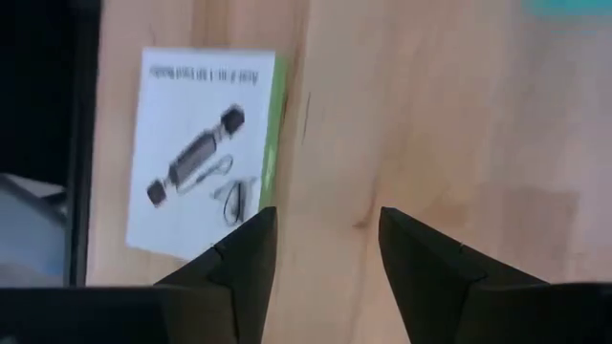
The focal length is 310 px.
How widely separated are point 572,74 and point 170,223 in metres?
0.21

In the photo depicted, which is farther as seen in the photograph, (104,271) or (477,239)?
(104,271)

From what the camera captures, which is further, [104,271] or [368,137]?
[104,271]

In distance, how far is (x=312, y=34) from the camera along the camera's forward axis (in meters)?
0.17

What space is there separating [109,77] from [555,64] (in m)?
0.25

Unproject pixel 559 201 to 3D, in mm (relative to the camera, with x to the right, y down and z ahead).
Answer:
(114, 14, 138)

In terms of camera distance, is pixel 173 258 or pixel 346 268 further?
pixel 173 258

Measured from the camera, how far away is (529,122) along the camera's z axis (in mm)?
140

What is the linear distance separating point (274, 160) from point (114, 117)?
11.9 cm

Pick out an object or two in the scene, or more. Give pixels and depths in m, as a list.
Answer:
- white printed packet [204,152]: 0.173 m

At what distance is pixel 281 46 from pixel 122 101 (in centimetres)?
11.4

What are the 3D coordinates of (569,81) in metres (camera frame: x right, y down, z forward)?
(0.116, -0.038, 0.135)

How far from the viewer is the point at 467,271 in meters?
0.06

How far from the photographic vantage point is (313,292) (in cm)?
17.3

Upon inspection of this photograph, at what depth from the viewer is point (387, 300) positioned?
16.1 cm

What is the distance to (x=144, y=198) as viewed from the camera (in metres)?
0.19

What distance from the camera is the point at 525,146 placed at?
14.1cm

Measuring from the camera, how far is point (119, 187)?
20.8 centimetres
